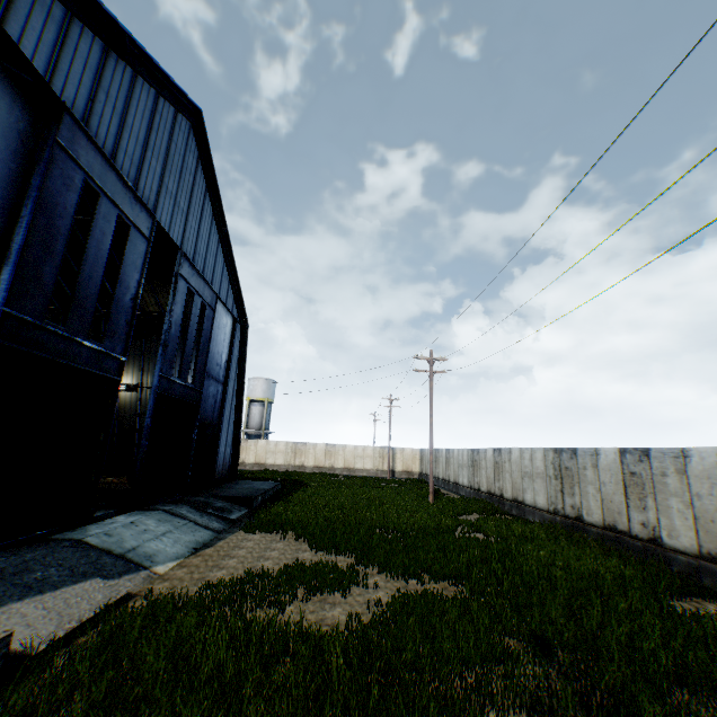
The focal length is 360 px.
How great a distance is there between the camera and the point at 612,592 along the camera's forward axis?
816cm

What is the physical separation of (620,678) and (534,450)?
1380 centimetres

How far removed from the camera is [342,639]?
568 centimetres

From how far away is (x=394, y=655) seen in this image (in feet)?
18.9

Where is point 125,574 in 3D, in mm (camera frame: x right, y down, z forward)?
(-5373, 4975, 8307)

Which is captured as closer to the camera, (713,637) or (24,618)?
(24,618)

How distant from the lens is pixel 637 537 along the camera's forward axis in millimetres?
11845

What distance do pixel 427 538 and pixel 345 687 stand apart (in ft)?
28.0

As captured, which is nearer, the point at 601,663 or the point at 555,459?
the point at 601,663

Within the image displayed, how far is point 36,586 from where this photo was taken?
262 inches

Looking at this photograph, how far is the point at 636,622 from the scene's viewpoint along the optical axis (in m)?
6.63

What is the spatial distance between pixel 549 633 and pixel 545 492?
12.3 meters

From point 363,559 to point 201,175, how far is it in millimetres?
18077

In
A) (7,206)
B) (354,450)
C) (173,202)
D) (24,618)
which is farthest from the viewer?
(354,450)

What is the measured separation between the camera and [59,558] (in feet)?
26.0

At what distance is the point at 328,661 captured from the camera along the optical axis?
5.07 m

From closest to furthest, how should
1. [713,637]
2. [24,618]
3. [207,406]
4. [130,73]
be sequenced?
[24,618] → [713,637] → [130,73] → [207,406]

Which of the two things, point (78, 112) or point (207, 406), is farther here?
point (207, 406)

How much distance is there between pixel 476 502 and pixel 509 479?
10.1ft

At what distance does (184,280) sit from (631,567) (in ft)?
63.5

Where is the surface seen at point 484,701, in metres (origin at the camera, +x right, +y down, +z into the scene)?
(1.63, 4.45, 4.68)

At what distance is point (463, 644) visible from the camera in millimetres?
6079

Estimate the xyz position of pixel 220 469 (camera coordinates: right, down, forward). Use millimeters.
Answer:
(-8822, 7077, 22975)
